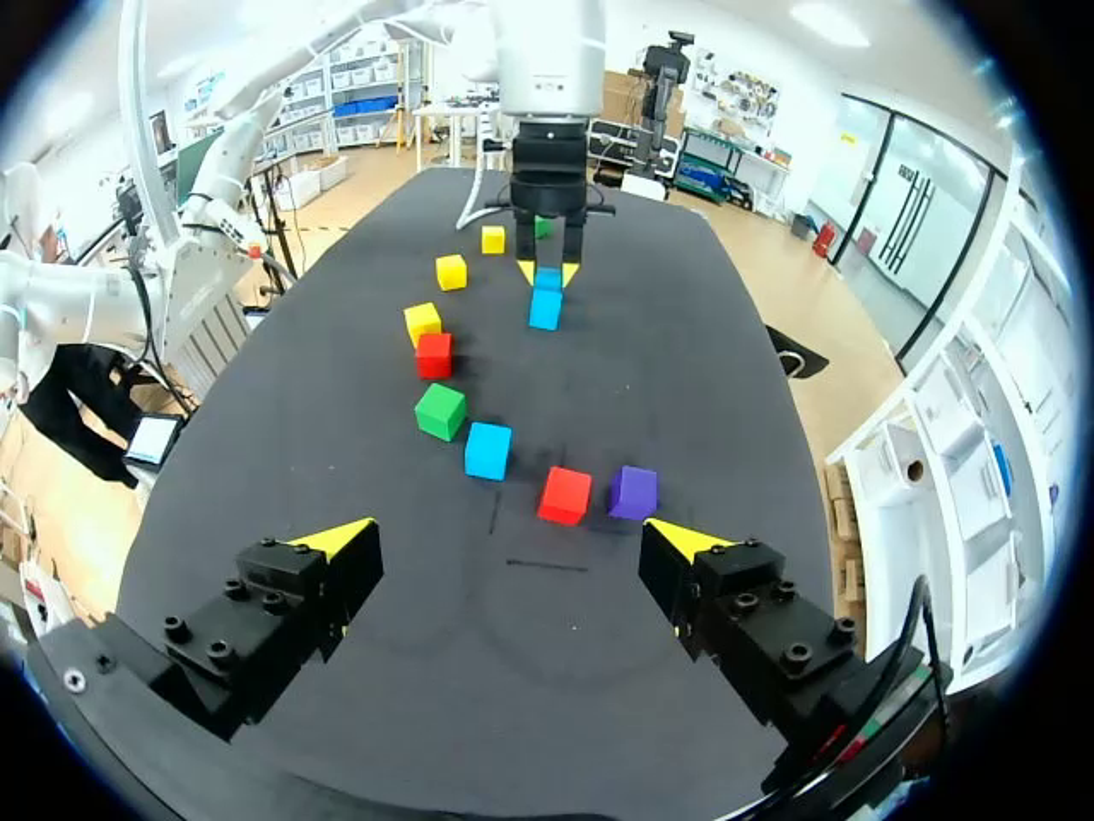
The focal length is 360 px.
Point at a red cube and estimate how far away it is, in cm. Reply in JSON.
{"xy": [568, 491], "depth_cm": 24.0}
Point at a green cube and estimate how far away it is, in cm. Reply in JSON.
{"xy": [441, 409], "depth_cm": 27.3}
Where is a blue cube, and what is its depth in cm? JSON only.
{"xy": [488, 440], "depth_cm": 25.9}
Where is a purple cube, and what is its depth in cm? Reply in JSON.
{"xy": [633, 500], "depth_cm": 24.0}
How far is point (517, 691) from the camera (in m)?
0.175
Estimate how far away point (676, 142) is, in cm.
239.3
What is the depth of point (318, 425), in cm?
28.7
